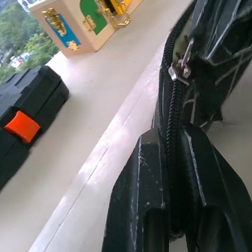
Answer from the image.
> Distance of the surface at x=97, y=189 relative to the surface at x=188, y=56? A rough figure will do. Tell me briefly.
I'd say 0.17 m.
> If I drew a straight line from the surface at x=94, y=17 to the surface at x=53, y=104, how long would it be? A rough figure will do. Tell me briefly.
Looks like 0.21 m.
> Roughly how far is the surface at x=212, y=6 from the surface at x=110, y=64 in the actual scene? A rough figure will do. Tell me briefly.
Just about 0.34 m.
